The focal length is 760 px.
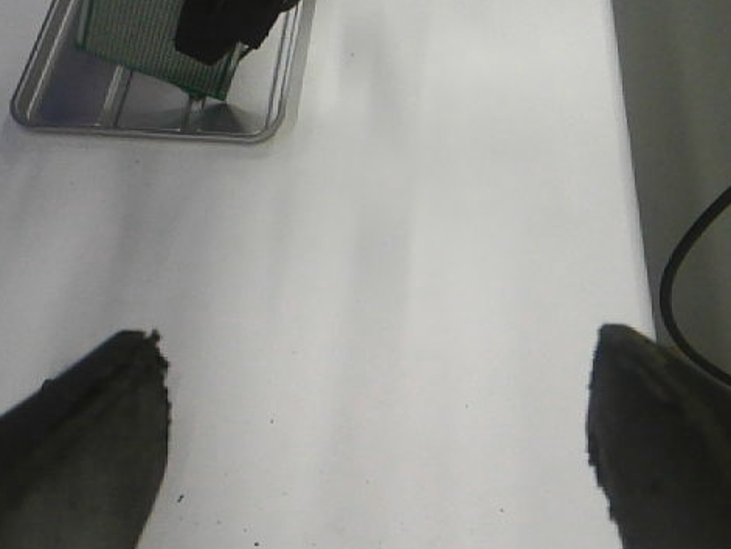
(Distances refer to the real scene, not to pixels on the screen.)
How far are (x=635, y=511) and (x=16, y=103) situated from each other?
39.3 centimetres

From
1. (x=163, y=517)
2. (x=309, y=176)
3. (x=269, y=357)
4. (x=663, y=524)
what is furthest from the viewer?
(x=309, y=176)

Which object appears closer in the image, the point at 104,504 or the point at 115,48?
the point at 104,504

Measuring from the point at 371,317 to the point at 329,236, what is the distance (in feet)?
0.16

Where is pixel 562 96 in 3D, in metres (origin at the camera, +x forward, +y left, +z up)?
(0.407, -0.107, 0.096)

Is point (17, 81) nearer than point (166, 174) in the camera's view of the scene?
No

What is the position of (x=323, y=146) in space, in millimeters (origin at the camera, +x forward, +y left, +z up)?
(397, 22, 68)

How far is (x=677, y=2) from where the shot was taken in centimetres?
123.7

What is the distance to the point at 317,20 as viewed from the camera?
0.44m

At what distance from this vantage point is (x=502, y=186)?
0.38 meters

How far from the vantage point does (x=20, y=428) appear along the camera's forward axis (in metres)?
0.09

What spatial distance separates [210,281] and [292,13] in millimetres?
174

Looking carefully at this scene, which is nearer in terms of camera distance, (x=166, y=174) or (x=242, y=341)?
(x=242, y=341)

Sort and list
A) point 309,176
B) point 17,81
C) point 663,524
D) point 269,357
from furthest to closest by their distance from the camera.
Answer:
point 17,81, point 309,176, point 269,357, point 663,524

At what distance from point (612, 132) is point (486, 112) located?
0.217 feet

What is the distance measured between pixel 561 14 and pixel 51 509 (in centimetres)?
42.0

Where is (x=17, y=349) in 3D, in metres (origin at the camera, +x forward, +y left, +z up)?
(0.352, 0.157, -0.033)

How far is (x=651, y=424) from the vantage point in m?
0.09

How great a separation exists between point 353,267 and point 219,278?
64 mm

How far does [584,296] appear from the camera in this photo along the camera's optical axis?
1.163ft

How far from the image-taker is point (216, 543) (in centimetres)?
31.4

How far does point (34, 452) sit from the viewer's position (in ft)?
0.26

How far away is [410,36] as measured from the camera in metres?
0.43
